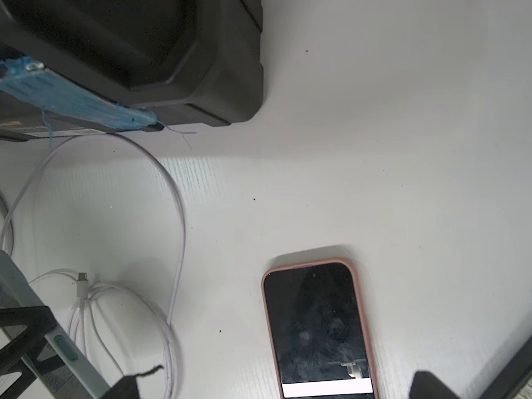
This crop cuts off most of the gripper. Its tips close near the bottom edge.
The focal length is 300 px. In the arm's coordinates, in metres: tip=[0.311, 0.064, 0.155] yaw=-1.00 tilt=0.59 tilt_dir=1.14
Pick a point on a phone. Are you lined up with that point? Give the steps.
Phone: pixel (315, 313)
Going straight down, the gripper lands at: (337, 302)
Offset right in the picture ~ -0.016 m
Offset up in the picture ~ -0.009 m
Picture right, in the arm's axes = (cos(yaw), sin(yaw)) = (cos(-1.00), sin(-1.00)) = (0.540, -0.841)
Picture up, in the arm's axes = (-sin(yaw), cos(yaw)) = (0.841, 0.540)
Move = offset right * picture right + offset up * picture up = -0.016 * (0.540, -0.841) + (-0.009) * (0.841, 0.540) = (-0.016, 0.009) m
New position = tip + move = (0.311, 0.064) + (-0.016, 0.009) = (0.295, 0.073) m
Length of the move = sqrt((-0.016)**2 + 0.009**2) = 0.018 m
Lined up (within 0.02 m)? 0.018 < 0.02, so yes
